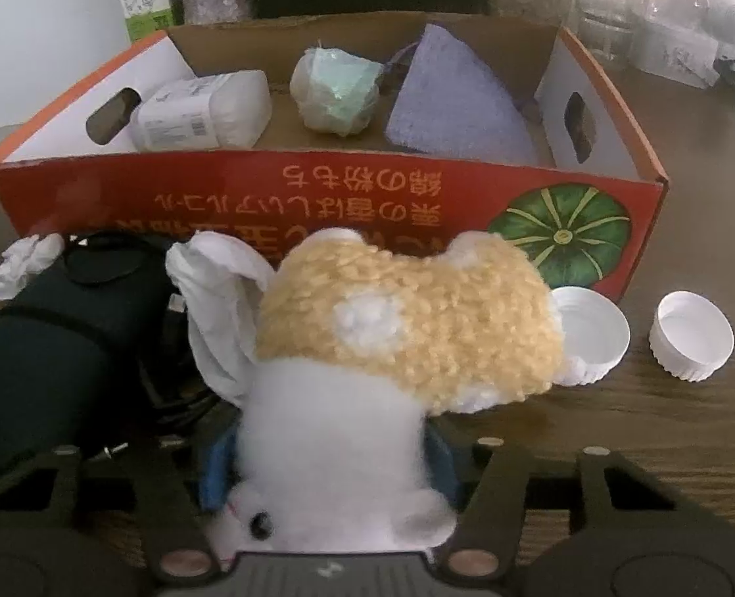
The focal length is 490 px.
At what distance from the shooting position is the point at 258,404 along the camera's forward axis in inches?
4.59

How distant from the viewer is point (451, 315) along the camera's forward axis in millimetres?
128

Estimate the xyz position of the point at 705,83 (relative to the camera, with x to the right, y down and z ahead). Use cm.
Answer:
(39.7, -24.7, 42.6)

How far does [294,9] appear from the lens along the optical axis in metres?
0.510

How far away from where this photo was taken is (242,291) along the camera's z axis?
0.582 feet

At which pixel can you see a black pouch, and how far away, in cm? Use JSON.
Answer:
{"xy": [35, 356], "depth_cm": 14.6}

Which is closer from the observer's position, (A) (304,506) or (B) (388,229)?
(A) (304,506)

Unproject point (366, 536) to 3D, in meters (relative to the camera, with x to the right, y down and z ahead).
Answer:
(0.000, 0.049, 0.093)

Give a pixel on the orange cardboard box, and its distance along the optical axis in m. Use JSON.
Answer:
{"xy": [265, 204], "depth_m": 0.193}

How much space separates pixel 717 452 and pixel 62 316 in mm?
268

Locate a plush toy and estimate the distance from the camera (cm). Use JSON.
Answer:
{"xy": [397, 329], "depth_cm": 12.3}

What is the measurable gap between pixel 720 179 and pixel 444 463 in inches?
13.57

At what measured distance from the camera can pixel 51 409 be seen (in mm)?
134

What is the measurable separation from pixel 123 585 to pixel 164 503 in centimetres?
2.2

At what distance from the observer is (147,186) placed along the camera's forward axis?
0.634ft

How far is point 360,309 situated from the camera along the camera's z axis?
0.409 feet

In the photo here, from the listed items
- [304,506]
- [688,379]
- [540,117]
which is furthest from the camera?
[540,117]

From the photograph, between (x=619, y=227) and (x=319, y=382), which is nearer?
(x=319, y=382)

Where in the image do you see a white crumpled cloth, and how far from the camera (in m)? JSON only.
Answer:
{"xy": [219, 303], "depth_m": 0.173}

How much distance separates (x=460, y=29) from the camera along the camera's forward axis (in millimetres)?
322

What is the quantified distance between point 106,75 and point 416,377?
31.8 cm
